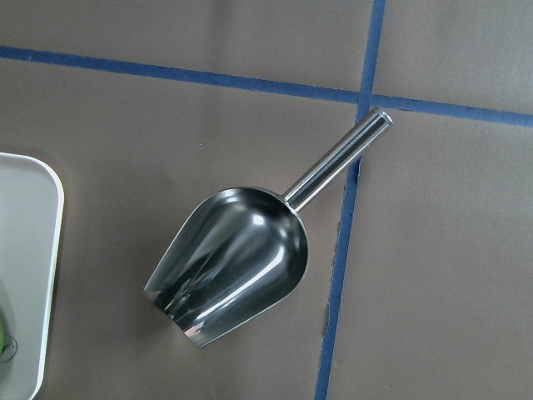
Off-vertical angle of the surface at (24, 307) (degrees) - 89°
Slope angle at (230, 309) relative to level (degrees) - 9°
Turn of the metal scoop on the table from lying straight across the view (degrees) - 46°
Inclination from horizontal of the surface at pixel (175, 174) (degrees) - 0°
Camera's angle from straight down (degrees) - 3°
